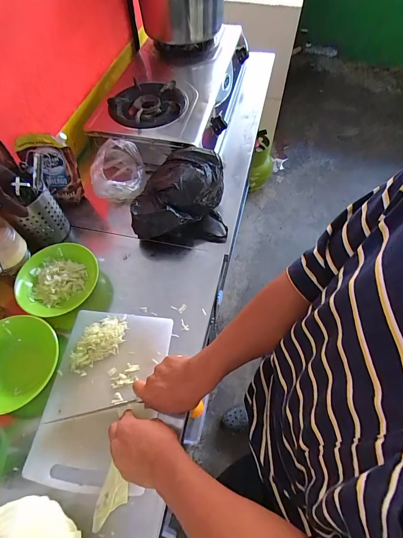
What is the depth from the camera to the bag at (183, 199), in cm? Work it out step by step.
Edges: (131, 203), (220, 202)
Actual size across the line of sight ≈ 21.9 cm
Size in pixels = √((220 − 131)² + (203 − 202)²) = 89 px
Focal length ≈ 290 px
Depth = focal length × actual size ÷ size in pixels = 290 × 21.9 ÷ 89 = 71.4 cm
